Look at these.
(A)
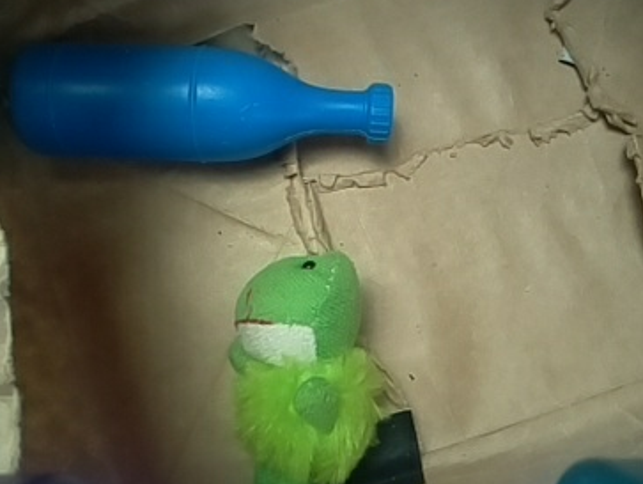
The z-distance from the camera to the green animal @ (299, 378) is 5.9 inches.
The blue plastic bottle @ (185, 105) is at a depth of 6.8 inches.
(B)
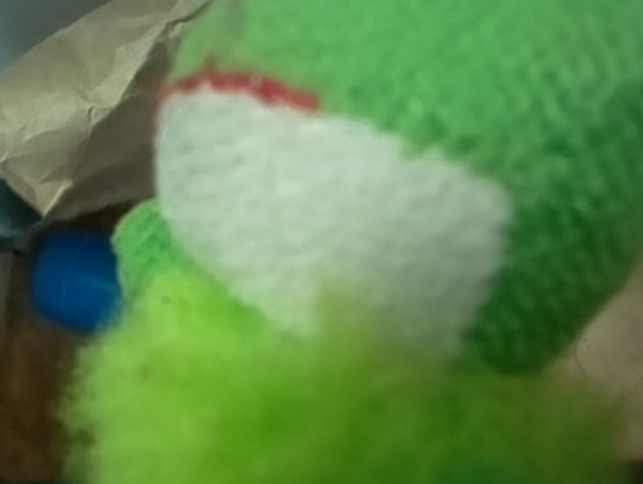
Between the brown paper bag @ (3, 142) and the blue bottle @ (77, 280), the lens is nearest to the brown paper bag.
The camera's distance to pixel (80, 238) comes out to 7.6 inches.
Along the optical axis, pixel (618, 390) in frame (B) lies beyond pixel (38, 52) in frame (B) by 3.1 inches.
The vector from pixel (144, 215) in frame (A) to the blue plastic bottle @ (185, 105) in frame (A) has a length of 1.7 inches.
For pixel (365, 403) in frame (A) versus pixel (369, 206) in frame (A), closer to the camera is pixel (365, 403) in frame (A).
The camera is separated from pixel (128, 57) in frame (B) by 4.6 inches.
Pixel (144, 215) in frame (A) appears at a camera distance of 7.7 inches.
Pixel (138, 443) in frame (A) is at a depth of 7.3 inches.
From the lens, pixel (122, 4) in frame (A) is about 7.6 inches away.
